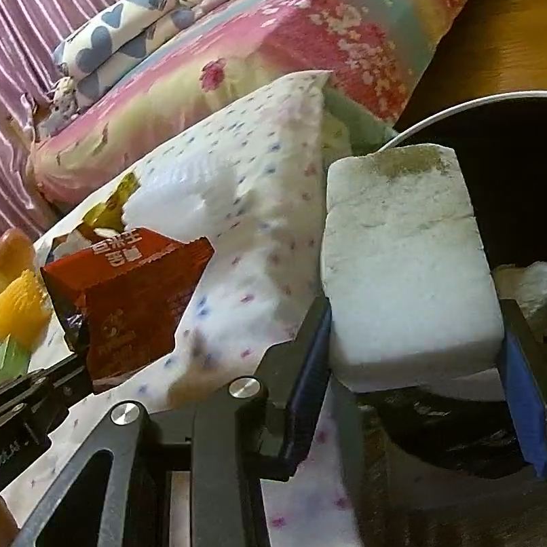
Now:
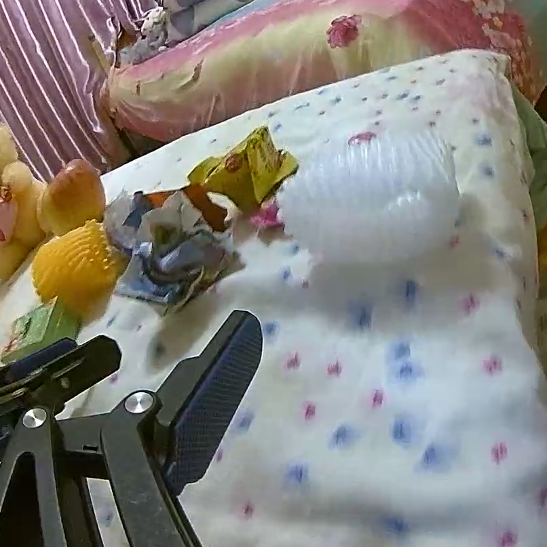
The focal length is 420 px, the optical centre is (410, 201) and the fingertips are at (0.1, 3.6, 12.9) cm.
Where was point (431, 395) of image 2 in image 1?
[211, 324]
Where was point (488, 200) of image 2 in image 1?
[265, 191]
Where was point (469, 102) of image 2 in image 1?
[272, 120]
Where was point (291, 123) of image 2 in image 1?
[160, 165]
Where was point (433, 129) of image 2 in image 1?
[244, 148]
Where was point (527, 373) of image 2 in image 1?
[269, 301]
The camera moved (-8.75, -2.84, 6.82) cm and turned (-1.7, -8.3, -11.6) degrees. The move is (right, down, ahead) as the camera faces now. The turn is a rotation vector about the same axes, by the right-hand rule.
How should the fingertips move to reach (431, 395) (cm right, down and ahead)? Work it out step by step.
In image 1: (211, 324)
Lens distortion: too large to triangulate
Depth ≈ 13.1 cm
Right of the camera ≈ 0.7 cm
Down from the camera ≈ 6.6 cm
From the fingertips = (right, down, depth) − fingertips = (0.7, 6.6, 13.1) − (0.1, 3.6, 12.9) = (0.6, 3.0, 0.2) cm
Between the fingers? no
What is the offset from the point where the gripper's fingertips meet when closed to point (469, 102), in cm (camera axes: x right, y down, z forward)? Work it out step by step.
In image 1: (272, 120)
Lens distortion: too large to triangulate
Depth ≈ 26.7 cm
Right of the camera ≈ 3.9 cm
Down from the camera ≈ -6.4 cm
From the fingertips = (right, down, depth) − fingertips = (3.9, -6.4, 26.7) − (0.1, 3.6, 12.9) = (3.8, -10.0, 13.8) cm
Between the fingers? no
